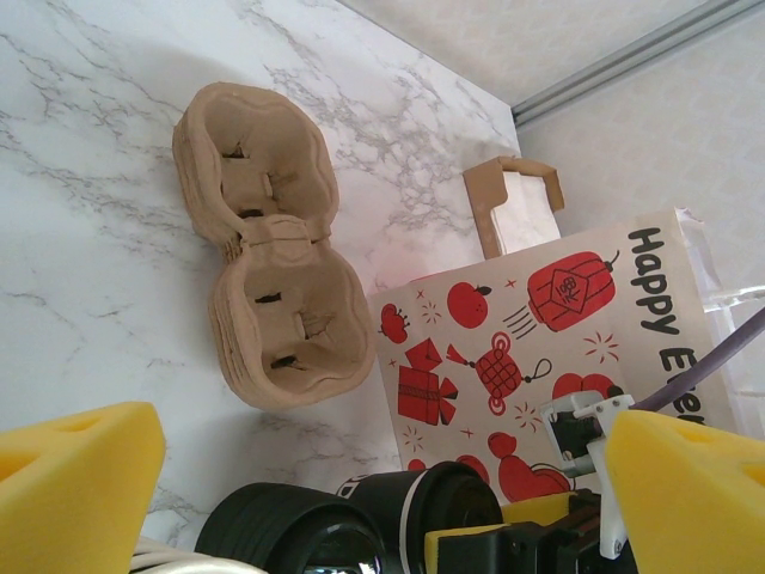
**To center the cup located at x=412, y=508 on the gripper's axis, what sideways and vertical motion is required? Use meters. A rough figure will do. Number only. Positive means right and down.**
[0.02, 0.19]

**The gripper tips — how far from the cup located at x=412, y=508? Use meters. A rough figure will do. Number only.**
0.22

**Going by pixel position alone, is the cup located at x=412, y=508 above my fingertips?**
no

